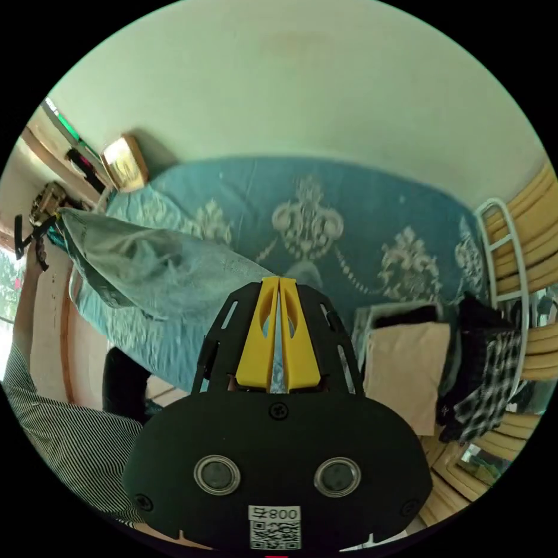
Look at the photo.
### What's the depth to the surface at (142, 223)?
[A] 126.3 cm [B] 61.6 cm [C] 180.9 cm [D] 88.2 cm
B

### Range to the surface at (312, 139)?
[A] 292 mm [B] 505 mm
B

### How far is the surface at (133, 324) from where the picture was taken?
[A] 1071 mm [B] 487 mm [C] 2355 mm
B

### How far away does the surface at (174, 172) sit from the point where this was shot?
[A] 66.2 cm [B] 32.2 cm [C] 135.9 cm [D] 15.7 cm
A

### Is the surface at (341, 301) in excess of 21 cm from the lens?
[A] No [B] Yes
B

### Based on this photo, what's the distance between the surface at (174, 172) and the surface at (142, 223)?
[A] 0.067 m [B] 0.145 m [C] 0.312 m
C

